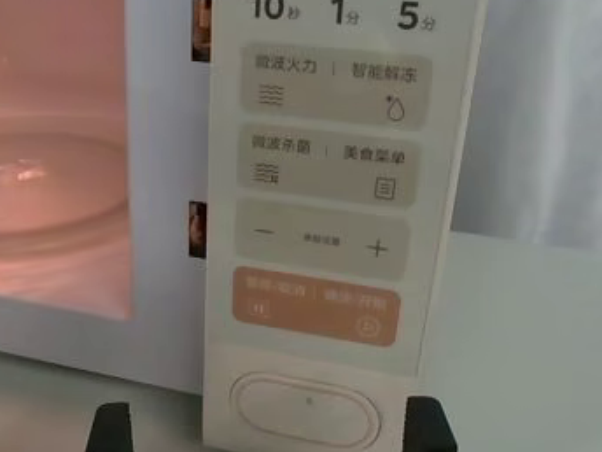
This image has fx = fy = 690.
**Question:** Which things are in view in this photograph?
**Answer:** Microwave oven, control panel, buttons, turntable, gripper tips

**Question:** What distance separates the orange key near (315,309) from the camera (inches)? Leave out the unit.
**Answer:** 10

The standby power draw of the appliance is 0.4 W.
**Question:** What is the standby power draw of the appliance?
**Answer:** 0.4 W

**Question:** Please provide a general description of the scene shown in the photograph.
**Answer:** The photograph shows a close view of a microwave oven with a pale control panel labelled in Chinese. The open doorway on the left reveals a warmly lit interior with a round turntable. Two dark gripper tips are visible at the bottom edge.

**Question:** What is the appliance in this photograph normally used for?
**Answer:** It is normally used for heating, cooking or defrosting food.

